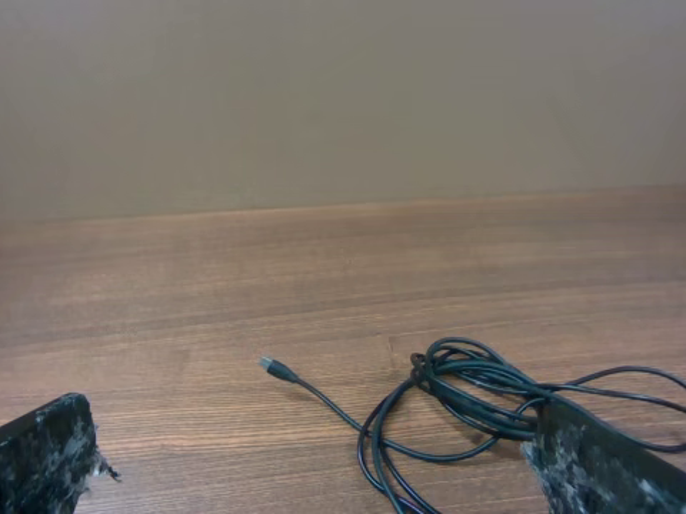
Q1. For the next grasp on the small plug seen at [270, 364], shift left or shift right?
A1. Left.

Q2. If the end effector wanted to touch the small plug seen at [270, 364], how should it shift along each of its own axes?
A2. Left 3.5 centimetres; down 14.1 centimetres; forward 19.2 centimetres.

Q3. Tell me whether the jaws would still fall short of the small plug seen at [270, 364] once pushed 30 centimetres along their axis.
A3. No.

